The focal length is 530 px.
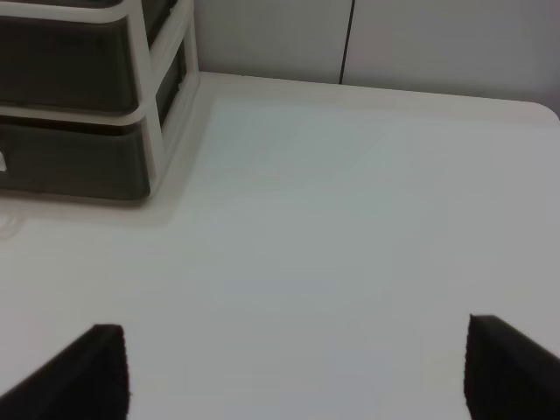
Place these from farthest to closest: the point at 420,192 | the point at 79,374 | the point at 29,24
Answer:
the point at 420,192
the point at 29,24
the point at 79,374

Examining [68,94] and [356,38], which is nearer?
[68,94]

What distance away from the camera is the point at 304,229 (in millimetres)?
505

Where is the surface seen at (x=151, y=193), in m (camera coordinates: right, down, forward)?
(-0.128, -0.017, 0.526)

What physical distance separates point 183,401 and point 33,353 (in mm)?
120

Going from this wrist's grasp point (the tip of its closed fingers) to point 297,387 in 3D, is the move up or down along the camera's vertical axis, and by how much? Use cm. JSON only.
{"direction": "down", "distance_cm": 10.1}

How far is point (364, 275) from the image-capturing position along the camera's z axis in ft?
1.547

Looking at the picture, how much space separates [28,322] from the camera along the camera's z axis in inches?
16.53

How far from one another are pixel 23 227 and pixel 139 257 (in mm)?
112

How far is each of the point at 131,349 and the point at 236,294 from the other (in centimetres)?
9.3

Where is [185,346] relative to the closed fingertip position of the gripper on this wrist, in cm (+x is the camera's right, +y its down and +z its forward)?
(-7.7, 7.5, 29.3)

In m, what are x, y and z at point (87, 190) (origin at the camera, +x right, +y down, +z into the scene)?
(-0.184, -0.020, 0.510)

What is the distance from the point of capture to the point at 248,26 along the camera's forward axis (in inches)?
26.23

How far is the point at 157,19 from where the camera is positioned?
1.675ft

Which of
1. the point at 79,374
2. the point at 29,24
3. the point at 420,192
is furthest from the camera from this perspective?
the point at 420,192

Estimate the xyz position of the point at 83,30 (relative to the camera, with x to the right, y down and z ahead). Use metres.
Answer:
(-0.144, -0.131, 0.391)

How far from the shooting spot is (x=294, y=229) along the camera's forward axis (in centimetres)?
50.4

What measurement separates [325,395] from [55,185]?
0.314 meters

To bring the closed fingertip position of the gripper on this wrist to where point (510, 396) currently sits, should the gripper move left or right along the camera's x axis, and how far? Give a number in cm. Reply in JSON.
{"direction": "right", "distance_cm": 3.9}

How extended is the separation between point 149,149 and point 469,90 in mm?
439

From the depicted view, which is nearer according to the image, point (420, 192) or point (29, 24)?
point (29, 24)

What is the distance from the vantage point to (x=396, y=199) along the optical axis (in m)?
0.540

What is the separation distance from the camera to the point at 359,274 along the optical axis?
1.548 ft

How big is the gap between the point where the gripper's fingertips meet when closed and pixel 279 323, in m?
0.319

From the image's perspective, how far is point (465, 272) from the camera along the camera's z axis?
0.481 metres

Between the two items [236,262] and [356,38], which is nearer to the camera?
[236,262]

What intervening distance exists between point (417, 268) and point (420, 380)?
10.7 cm
